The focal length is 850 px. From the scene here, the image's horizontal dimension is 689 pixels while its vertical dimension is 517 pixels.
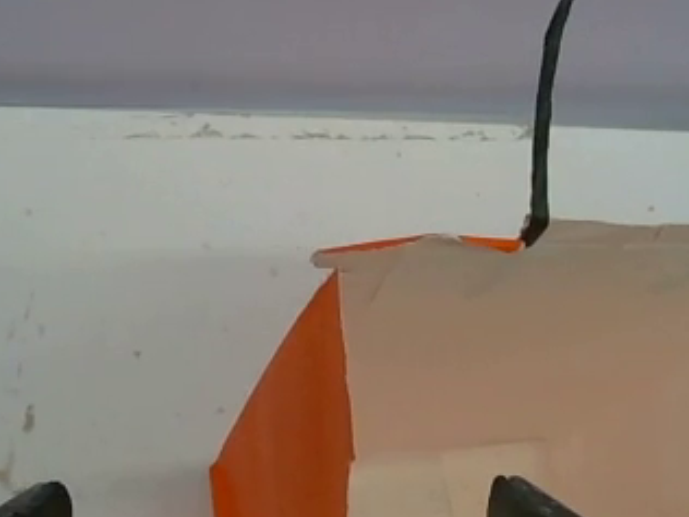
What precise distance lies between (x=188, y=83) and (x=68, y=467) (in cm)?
26.1

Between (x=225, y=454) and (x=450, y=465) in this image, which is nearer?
(x=225, y=454)

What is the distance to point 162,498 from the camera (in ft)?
1.465

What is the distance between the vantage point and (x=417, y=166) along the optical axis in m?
0.589

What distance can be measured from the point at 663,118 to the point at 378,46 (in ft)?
0.821

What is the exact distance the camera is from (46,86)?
54.8 cm

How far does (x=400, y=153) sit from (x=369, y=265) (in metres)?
0.340

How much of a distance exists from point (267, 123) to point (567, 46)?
210 mm

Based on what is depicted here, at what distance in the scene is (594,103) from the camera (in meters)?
0.654

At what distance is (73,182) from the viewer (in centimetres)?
51.9

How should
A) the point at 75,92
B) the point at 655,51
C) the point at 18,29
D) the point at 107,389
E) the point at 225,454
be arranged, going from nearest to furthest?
the point at 225,454
the point at 107,389
the point at 18,29
the point at 75,92
the point at 655,51

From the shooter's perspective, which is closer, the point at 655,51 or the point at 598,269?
the point at 598,269

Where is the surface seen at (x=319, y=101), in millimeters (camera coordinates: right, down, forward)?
(-17, -105, 592)

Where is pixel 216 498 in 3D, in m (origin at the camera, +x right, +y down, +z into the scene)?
(-0.069, 0.129, 0.445)

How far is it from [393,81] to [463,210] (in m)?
0.101

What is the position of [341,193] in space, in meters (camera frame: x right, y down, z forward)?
(-0.003, -0.042, 0.564)

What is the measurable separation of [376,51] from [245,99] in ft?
0.300

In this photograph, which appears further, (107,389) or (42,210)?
(42,210)

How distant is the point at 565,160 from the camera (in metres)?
0.626

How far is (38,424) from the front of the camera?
17.63 inches

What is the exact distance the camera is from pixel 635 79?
2.102 ft

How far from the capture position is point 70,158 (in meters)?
0.526

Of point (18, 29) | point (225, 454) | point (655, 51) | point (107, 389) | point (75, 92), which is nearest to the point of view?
point (225, 454)
